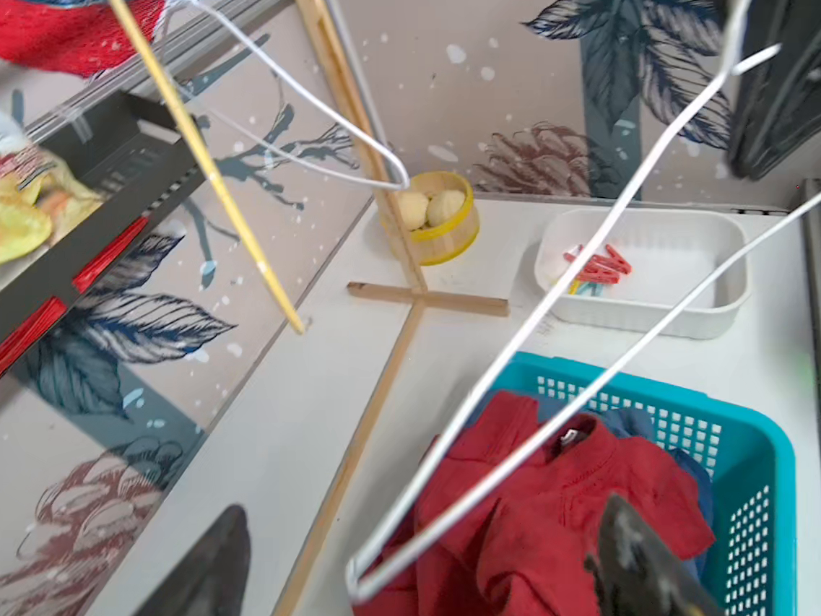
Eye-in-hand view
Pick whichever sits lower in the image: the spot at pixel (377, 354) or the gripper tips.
the gripper tips
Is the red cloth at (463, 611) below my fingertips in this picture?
yes
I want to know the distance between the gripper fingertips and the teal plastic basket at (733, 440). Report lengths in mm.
442mm
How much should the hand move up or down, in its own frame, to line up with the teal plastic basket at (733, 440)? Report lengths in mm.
down 244mm
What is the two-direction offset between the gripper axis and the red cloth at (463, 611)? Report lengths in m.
right 0.028m, then down 0.214m
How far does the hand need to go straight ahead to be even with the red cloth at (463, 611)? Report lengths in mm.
98mm
